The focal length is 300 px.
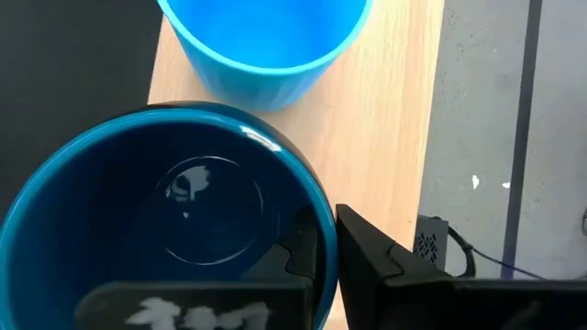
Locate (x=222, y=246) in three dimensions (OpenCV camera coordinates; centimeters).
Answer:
(-3.6, 4.0, 14.9)

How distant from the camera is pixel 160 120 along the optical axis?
0.287 feet

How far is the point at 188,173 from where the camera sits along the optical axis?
146 mm

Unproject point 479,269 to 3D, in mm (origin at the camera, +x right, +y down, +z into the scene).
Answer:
(844, 467, 1343)

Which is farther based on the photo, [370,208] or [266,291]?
[370,208]

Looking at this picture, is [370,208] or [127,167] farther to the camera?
[370,208]

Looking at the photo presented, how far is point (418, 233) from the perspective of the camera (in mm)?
682

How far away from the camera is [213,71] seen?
125 millimetres

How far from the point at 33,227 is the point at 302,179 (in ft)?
0.28

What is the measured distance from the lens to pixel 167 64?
18.7cm

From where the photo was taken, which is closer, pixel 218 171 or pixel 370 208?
pixel 218 171

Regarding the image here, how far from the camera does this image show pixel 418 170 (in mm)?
218

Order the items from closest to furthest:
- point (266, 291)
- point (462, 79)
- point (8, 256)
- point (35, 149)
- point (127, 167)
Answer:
point (266, 291) < point (8, 256) < point (127, 167) < point (35, 149) < point (462, 79)

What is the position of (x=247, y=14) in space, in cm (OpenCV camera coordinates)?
(-3.0, -9.8, 19.0)

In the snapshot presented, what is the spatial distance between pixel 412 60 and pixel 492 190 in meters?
1.43

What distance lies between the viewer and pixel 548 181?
142.4 cm

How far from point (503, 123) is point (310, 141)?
1541 mm

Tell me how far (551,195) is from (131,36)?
71.99 inches

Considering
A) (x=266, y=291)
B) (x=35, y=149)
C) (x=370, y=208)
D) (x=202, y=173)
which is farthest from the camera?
(x=35, y=149)

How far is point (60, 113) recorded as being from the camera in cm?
30.6

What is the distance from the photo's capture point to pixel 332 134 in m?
0.21

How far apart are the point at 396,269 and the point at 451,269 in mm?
1314

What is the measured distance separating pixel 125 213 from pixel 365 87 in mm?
169
